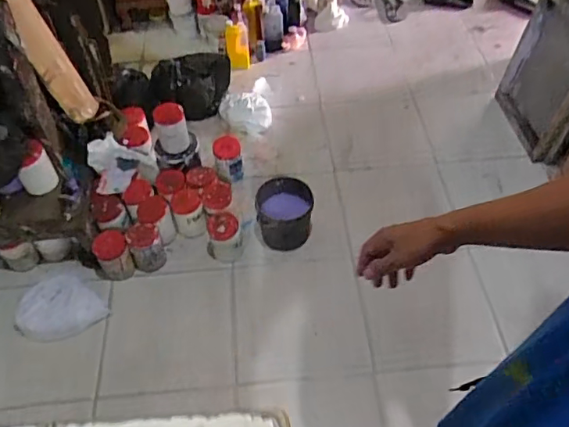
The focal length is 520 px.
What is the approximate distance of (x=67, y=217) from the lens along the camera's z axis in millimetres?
1714

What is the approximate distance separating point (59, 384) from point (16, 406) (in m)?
0.127

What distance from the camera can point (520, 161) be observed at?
2.154 m

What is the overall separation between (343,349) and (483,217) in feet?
3.545

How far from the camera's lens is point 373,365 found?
1576 millimetres

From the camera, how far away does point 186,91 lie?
220.8cm

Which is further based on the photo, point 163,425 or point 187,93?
point 187,93

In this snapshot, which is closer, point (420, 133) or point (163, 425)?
point (163, 425)

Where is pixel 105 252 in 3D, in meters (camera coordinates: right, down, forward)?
(-0.576, 0.124, 1.685)

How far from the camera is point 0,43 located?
1.399m

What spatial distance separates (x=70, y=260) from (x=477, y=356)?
1394mm

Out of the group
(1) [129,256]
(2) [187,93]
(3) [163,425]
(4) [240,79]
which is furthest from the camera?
(4) [240,79]

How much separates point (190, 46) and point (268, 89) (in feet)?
1.918

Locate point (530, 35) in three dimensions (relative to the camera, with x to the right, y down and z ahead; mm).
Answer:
(972, -703, 2076)

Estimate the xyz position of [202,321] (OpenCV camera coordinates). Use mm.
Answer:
(-266, 349, 1693)

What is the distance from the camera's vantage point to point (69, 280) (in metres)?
1.690

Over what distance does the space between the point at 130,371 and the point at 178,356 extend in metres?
0.148

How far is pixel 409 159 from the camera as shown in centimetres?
218.3

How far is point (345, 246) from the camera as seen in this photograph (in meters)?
1.914

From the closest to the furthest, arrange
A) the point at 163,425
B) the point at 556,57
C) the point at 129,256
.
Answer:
1. the point at 163,425
2. the point at 129,256
3. the point at 556,57

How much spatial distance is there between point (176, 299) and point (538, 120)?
4.981ft

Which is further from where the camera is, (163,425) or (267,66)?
(267,66)

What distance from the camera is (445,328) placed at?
5.222 ft
